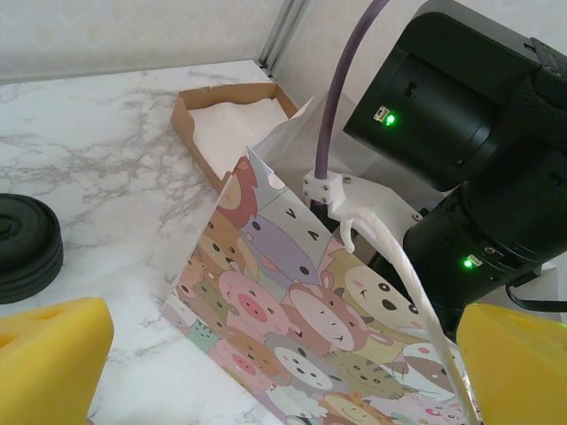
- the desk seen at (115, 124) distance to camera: 48.2cm
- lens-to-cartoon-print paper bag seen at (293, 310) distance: 22.7cm
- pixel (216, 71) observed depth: 65.4cm
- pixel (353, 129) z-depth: 16.2cm
